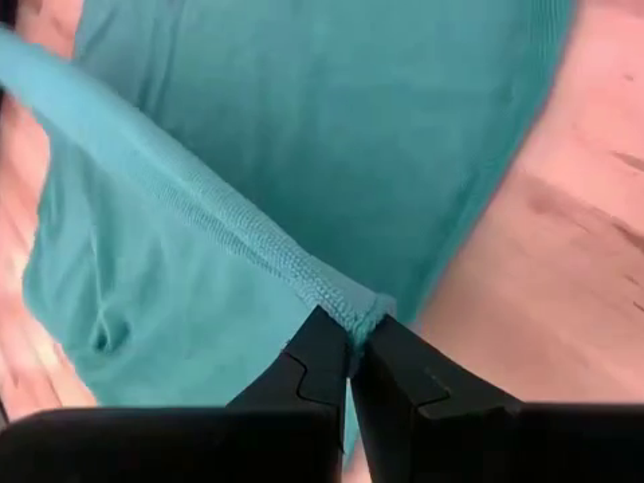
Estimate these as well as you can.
Question: From the camera, how far is the spot at (250, 149)? Answer in a sentence.
Answer: The distance from the camera to the spot at (250, 149) is 24.7 cm.

Question: From the camera, how far is the spot at (450, 291)? Answer in a sentence.
Answer: The distance from the camera to the spot at (450, 291) is 18.5 cm.

Question: From the camera, how far is the spot at (2, 144)? Answer in a sentence.
Answer: The distance from the camera to the spot at (2, 144) is 51.6 cm.

